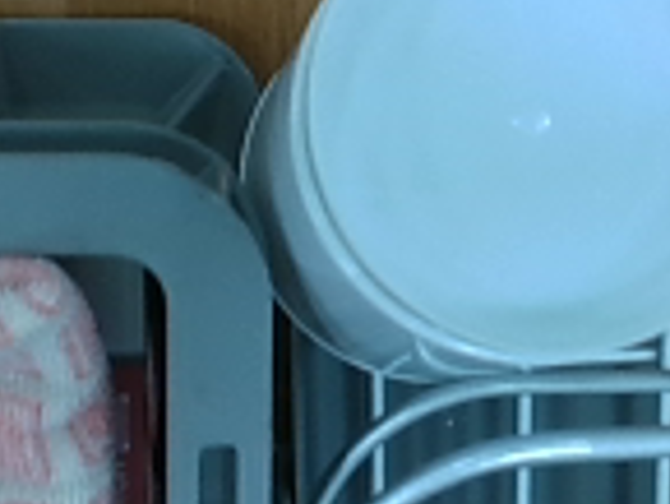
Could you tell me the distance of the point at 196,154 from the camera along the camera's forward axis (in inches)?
8.78

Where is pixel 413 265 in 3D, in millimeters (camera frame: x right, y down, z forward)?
(10, 2, 186)

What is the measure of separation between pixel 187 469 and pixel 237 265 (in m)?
0.034

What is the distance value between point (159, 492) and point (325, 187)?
0.331 ft

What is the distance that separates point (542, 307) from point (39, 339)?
73 millimetres

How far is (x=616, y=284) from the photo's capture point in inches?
7.41

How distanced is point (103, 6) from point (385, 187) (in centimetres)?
14.7

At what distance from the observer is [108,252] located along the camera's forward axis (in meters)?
0.209

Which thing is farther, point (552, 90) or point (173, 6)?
point (173, 6)

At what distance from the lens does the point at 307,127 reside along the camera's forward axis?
18.5cm

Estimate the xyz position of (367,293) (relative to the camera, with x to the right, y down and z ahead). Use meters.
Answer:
(0.004, 0.006, 0.188)

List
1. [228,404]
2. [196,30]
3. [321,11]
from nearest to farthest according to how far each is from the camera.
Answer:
[321,11]
[228,404]
[196,30]

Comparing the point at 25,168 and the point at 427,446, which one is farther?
the point at 427,446

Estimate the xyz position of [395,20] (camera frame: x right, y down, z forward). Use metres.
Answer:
(0.008, -0.031, 0.187)

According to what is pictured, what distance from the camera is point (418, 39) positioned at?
0.188 metres

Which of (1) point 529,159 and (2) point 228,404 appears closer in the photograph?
(1) point 529,159

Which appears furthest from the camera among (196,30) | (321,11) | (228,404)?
(196,30)

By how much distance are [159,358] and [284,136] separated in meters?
0.074

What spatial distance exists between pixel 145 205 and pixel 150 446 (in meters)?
0.068

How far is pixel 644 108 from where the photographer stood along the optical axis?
0.191 meters

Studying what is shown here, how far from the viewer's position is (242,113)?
1.019ft

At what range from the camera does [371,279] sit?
0.187 meters

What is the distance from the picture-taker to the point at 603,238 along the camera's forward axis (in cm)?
18.9
